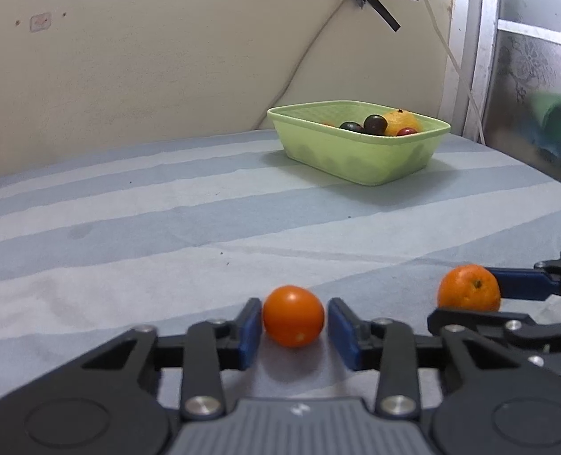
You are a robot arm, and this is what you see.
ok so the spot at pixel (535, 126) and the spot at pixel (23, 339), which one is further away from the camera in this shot the spot at pixel (535, 126)
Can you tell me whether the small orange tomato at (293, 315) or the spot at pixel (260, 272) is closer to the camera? the small orange tomato at (293, 315)
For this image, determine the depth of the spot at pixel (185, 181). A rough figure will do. 31 cm
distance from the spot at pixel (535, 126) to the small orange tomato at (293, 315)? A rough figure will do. 65 cm
